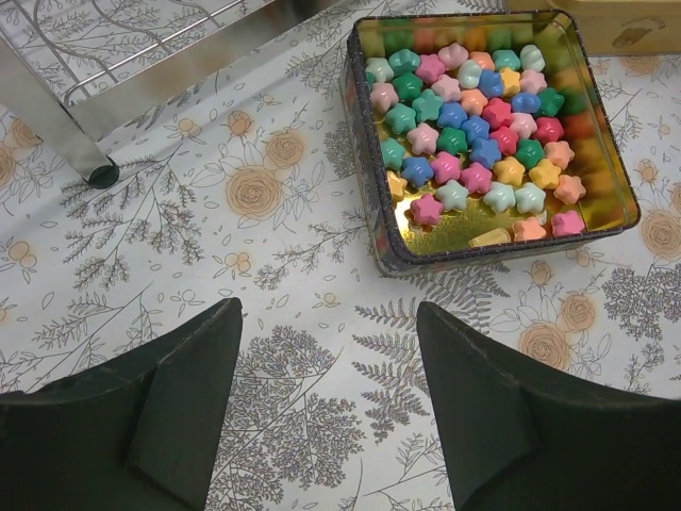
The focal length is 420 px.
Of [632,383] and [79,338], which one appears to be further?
[632,383]

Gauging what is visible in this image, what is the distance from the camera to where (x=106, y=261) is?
0.902 ft

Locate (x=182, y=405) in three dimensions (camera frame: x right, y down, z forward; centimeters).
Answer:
(-3.4, 3.3, 9.4)

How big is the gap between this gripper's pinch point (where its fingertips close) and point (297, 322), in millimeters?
136

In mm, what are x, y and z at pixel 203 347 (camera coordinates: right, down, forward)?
(-33, 23, 108)

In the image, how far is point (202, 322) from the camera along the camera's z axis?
0.118 m

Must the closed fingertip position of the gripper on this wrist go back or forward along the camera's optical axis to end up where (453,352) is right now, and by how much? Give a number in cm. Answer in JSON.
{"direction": "back", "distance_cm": 4.3}

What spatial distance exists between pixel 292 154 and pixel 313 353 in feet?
0.472

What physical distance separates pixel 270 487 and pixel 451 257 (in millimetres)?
180

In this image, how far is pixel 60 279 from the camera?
269 millimetres

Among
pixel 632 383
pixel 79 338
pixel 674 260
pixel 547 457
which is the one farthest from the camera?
pixel 674 260

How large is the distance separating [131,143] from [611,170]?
13.21 inches

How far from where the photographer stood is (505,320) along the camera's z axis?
0.299m

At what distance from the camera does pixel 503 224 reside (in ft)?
1.023

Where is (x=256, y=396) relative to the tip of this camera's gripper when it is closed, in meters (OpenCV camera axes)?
(-0.047, 0.070, 0.118)

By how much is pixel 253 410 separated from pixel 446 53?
0.294m

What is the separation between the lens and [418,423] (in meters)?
0.276

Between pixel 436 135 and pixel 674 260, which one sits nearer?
pixel 436 135

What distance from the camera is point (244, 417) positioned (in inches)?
10.38

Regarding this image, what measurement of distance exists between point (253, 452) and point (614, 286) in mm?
289

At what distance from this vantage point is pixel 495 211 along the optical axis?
1.002 feet

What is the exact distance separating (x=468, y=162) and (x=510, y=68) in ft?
0.276

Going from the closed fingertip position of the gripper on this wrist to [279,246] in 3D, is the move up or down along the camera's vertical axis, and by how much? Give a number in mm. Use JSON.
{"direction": "up", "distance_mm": 27}

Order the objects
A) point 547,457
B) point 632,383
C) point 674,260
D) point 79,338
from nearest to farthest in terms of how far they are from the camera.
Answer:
point 547,457, point 79,338, point 632,383, point 674,260

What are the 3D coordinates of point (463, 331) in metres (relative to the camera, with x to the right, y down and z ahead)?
(0.035, 0.019, 0.110)

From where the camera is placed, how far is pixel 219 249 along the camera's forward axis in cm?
28.6
